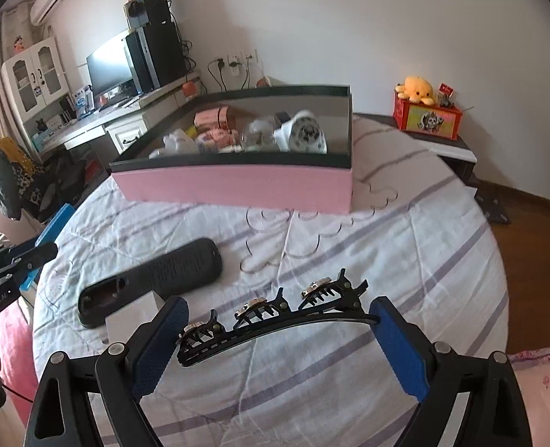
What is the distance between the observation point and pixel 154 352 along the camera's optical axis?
72mm

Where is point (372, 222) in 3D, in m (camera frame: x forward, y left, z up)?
(0.189, -0.081, 0.001)

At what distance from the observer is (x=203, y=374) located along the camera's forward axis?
0.122 meters

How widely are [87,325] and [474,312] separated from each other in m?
0.307

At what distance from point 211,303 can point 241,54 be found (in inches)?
52.68

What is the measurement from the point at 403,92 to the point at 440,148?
30.9 cm

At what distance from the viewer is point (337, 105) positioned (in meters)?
0.341

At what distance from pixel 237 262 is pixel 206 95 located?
1.124 ft

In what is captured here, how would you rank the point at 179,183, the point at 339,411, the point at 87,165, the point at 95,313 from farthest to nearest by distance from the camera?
the point at 87,165
the point at 179,183
the point at 95,313
the point at 339,411

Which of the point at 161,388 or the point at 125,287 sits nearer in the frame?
the point at 161,388

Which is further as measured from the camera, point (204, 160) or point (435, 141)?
point (435, 141)

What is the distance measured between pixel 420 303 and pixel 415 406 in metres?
0.069

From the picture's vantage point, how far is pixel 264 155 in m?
0.185

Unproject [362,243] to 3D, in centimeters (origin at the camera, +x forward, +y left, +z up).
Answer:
(17.6, -6.7, -1.5)

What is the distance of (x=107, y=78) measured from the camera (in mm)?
1080

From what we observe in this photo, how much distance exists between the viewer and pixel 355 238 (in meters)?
0.180

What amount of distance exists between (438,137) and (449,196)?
39.52 inches

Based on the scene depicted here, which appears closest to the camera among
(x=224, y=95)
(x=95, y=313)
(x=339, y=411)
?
(x=339, y=411)

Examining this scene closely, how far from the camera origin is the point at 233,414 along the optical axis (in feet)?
0.334

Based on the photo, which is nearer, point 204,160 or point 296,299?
point 296,299

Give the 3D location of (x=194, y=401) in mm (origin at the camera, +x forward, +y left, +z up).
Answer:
(108, 49, -107)

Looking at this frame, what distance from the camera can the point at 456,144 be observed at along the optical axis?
0.852 m

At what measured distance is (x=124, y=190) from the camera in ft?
0.867
